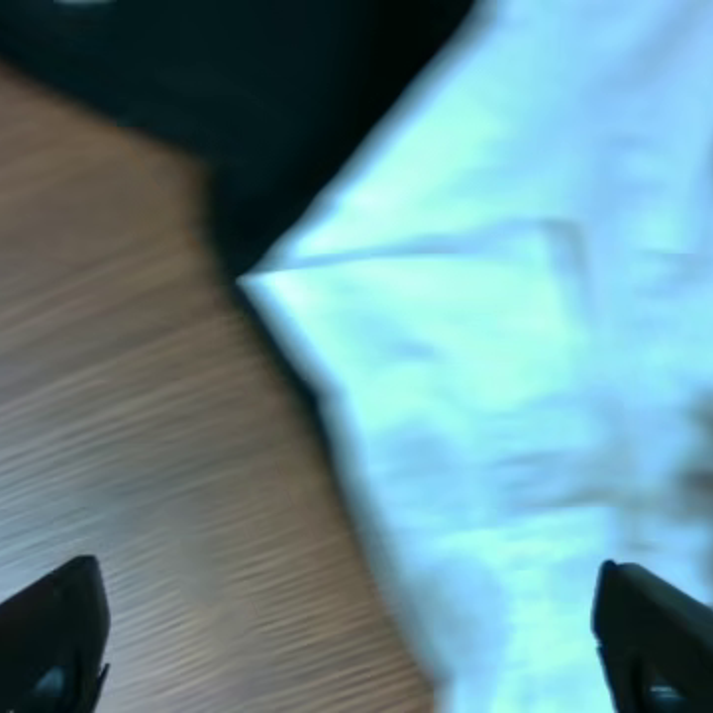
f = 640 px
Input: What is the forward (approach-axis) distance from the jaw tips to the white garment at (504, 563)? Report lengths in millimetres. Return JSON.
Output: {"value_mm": 54}
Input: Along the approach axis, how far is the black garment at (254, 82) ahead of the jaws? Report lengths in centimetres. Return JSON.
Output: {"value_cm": 12.3}
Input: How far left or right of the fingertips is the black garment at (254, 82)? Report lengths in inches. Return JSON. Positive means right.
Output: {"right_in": -1.2}
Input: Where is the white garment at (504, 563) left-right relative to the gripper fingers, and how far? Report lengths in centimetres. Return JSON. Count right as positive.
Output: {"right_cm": 3.5}
